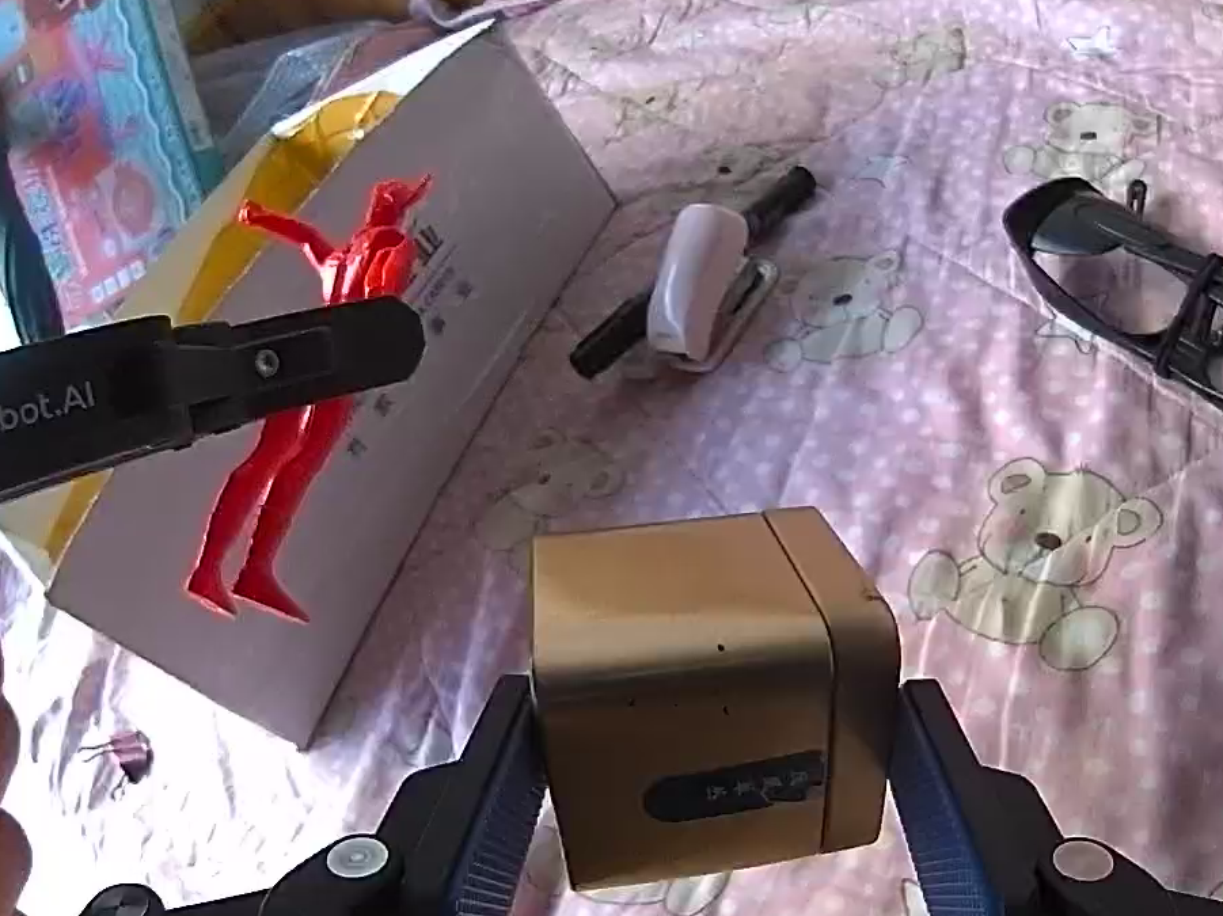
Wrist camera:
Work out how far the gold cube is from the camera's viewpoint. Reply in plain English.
Roughly 4.3 in from the viewpoint.
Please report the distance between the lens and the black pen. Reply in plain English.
Maybe 13.5 in.
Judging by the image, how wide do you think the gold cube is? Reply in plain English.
Around 2.0 in, I'd say.
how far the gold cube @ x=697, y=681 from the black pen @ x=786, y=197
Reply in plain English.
Looks like 11.0 in.
